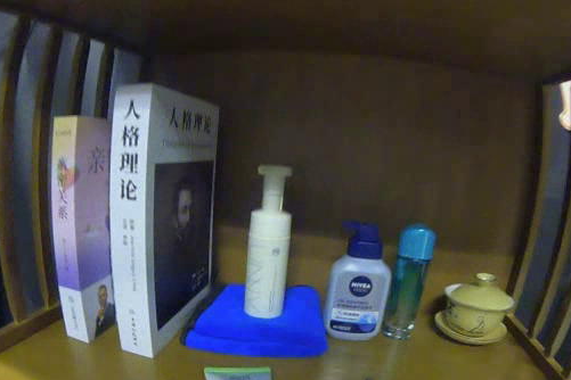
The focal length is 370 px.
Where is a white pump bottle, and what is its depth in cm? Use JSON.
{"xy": [266, 271], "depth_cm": 36.1}
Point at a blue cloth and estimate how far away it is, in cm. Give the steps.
Pixel: (230, 333)
Endpoints: (198, 319), (322, 322)
Size in the image = √((322 - 198)² + (322 - 319)²) = 124 px
True size ≈ 12.1 cm
Depth = focal length × true size / size in the image = 370 × 12.1 / 124 = 36.1 cm
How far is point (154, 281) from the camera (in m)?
0.310
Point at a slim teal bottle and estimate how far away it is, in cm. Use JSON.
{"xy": [418, 240], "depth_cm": 33.3}
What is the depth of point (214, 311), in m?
0.369
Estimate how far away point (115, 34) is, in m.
0.344
